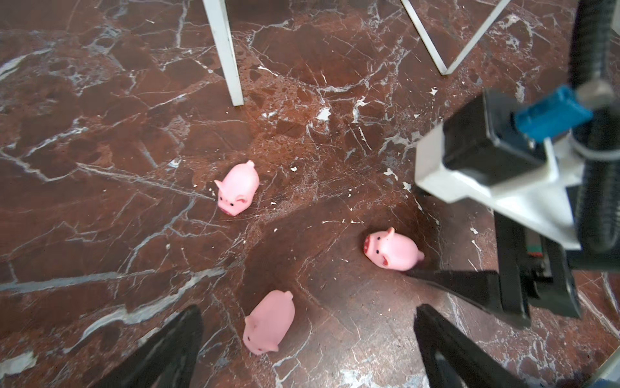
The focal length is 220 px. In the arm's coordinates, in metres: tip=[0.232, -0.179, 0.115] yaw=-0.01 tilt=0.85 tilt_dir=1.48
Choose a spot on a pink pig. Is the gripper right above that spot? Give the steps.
Pink pig: pixel (237, 188)
Spot straight below the gripper: (295, 302)
Gap right in the picture ≈ -0.055 m
Gap up in the picture ≈ 0.090 m
Picture right, in the arm's axes = (cos(yaw), sin(yaw)) = (cos(-0.01), sin(-0.01)) = (1.000, -0.010)
Picture up, in the arm's axes = (-sin(yaw), cos(yaw)) = (0.010, 1.000)
Move = gap right * picture right + gap up * picture up = -0.055 * (1.000, -0.010) + 0.090 * (0.010, 1.000) = (-0.054, 0.091) m
Goal = tip + move = (0.232, -0.179) + (-0.054, 0.091) = (0.178, -0.088) m
Distance to move = sqrt((-0.054)^2 + 0.091^2) = 0.106 m
Lined up (within 0.02 m)? 0.106 >= 0.02, so no
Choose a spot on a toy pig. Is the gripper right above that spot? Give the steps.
Toy pig: pixel (270, 318)
Spot straight below the gripper: (295, 302)
Gap right in the picture ≈ -0.021 m
Gap up in the picture ≈ -0.008 m
Picture right, in the arm's axes = (cos(yaw), sin(yaw)) = (cos(-0.01), sin(-0.01)) = (1.000, -0.010)
Picture up, in the arm's axes = (-sin(yaw), cos(yaw)) = (0.010, 1.000)
Move = gap right * picture right + gap up * picture up = -0.021 * (1.000, -0.010) + (-0.008) * (0.010, 1.000) = (-0.021, -0.008) m
Goal = tip + move = (0.232, -0.179) + (-0.021, -0.008) = (0.211, -0.187) m
Distance to move = sqrt((-0.021)^2 + (-0.008)^2) = 0.022 m
Lined up (within 0.02 m)? 0.022 >= 0.02, so no
